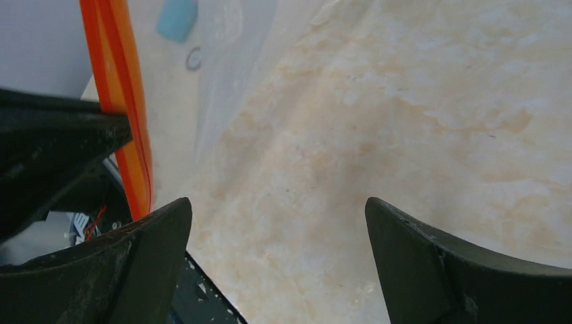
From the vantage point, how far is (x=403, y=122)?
0.842 feet

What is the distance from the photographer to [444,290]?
0.077 meters

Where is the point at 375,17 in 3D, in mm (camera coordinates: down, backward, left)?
(-148, -293, -90)

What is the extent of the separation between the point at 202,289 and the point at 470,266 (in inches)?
12.54

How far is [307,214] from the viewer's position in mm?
285

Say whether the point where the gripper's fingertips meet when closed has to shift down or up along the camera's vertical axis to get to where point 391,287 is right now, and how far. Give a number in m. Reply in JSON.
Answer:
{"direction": "down", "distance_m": 0.028}

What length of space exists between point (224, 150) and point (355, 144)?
16.5cm

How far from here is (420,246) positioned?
91mm

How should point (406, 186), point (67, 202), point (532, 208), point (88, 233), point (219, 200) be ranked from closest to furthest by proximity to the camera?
point (532, 208), point (406, 186), point (219, 200), point (67, 202), point (88, 233)

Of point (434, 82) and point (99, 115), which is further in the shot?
point (434, 82)

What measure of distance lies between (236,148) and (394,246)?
0.870ft

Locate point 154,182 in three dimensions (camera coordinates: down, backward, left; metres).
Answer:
(0.027, -0.416, 0.188)

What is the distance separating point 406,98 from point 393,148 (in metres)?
0.048

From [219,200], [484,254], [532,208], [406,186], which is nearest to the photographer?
[484,254]

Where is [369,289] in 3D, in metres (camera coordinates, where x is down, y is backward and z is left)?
(0.104, -0.242, -0.070)

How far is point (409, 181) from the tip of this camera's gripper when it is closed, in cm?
14.3

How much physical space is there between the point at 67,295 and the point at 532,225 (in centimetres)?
25.6

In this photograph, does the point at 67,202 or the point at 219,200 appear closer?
the point at 219,200

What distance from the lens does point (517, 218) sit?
0.203m

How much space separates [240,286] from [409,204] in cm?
19.0

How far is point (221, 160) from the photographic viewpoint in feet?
1.177

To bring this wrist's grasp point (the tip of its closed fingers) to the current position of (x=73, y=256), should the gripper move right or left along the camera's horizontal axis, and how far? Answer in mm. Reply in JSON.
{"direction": "left", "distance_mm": 52}

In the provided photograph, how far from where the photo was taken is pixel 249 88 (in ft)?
1.182

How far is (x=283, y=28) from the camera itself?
0.353 meters

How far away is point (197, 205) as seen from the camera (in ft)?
1.190

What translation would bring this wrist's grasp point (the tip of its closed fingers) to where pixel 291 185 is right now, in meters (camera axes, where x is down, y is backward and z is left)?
(0.002, -0.152, -0.009)

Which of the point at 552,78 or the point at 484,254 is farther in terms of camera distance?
the point at 552,78
